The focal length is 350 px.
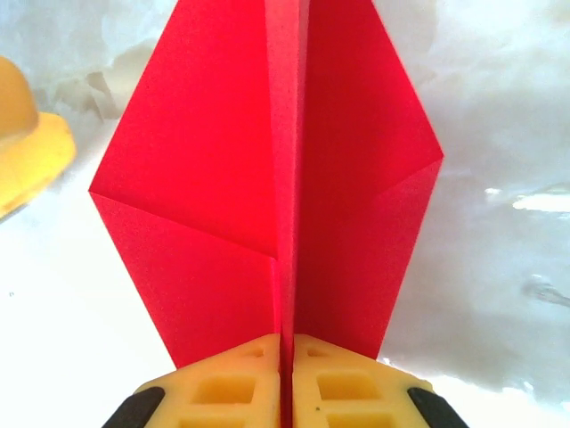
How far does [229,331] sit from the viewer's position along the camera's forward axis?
10.4 cm

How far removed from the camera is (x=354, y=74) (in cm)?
9.6

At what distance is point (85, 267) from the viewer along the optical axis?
15.9 cm

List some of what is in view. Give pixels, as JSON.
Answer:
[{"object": "paper plane", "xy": [276, 178]}]

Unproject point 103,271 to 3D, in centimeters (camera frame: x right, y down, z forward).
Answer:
(-8.1, 2.4, 15.4)

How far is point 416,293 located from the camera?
108 millimetres

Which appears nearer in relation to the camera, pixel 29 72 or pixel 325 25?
pixel 325 25

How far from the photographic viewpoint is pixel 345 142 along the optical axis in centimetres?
9.7

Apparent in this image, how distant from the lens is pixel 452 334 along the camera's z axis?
10.5cm

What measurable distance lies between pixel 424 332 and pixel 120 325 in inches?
4.92

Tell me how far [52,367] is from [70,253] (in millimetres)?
61

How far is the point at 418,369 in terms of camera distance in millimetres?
110

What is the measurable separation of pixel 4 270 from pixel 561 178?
23.9 centimetres

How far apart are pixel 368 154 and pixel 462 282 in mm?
47

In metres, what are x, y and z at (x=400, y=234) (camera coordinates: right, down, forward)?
(0.033, 0.005, 0.099)

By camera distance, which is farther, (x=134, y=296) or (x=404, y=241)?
(x=134, y=296)

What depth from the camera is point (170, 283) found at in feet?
0.34
